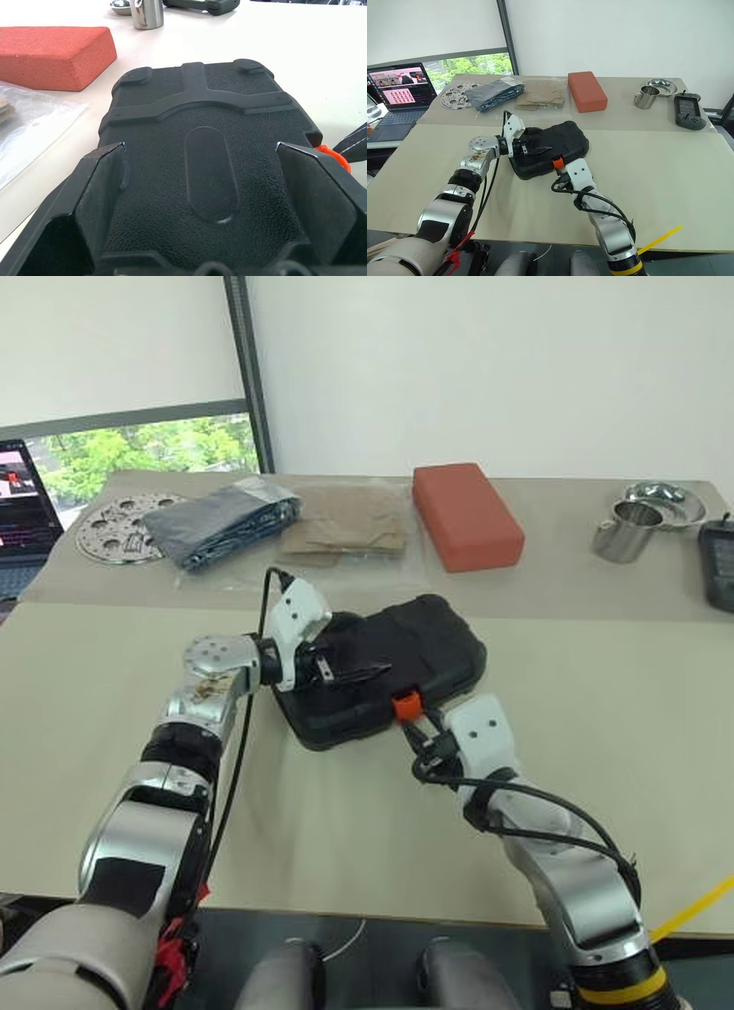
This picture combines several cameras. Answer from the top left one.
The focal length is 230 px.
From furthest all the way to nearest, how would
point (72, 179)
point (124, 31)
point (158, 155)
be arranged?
point (124, 31) → point (158, 155) → point (72, 179)

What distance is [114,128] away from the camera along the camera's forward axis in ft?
0.484

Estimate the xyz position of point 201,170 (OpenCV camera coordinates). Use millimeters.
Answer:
(9, 16, 119)

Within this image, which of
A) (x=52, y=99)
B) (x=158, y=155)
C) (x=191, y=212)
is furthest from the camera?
(x=52, y=99)

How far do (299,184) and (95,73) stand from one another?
30.3 cm

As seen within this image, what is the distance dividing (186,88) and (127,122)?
5.4cm

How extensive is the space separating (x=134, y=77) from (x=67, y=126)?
3.62 inches

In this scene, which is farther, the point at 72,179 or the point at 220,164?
the point at 220,164

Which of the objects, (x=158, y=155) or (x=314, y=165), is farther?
(x=158, y=155)

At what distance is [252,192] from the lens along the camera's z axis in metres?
0.106

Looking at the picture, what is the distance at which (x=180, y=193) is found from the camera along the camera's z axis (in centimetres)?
11.0

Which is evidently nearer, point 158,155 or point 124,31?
point 158,155

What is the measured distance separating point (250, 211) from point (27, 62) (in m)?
0.313

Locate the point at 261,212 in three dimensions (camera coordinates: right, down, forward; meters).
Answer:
(0.034, 0.032, 0.099)

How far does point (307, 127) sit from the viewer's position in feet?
0.452

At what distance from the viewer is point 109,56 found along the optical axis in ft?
1.121

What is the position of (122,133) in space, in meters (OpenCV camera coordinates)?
(-0.039, -0.003, 0.143)

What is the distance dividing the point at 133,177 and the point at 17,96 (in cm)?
23.4

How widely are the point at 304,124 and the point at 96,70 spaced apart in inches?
10.86

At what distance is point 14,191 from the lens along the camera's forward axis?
17.5cm

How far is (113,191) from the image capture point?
8.7 centimetres

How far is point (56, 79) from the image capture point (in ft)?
0.932

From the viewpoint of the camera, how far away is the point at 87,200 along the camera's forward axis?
6.3 cm
